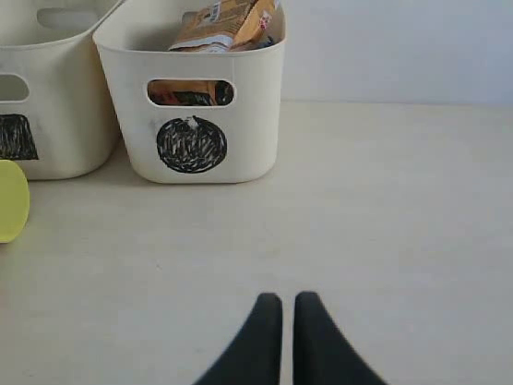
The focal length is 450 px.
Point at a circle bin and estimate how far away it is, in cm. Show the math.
Pixel: (244, 121)
Endpoints: (112, 91), (280, 91)
Apparent span = 280 - 112 = 168 px
Physical span: about 15.5 cm
Distance = focal length * physical span / apparent span = 450 * 15.5 / 168 = 41.5 cm
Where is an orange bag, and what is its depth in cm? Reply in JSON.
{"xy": [221, 22], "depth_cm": 49.7}
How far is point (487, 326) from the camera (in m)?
0.34
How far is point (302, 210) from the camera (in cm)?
45.4
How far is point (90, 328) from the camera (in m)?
0.33
